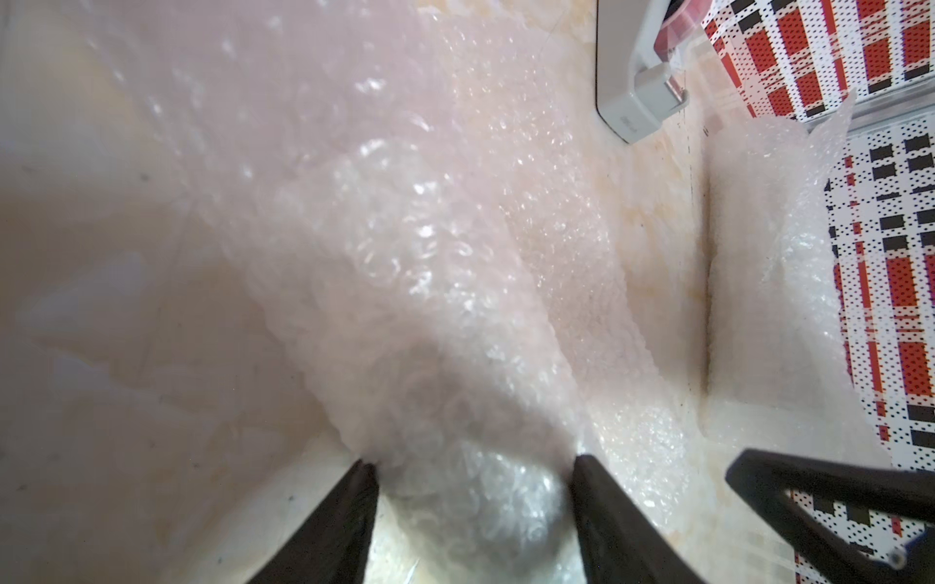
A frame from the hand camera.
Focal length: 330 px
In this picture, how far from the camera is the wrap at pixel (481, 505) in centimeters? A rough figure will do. 8cm
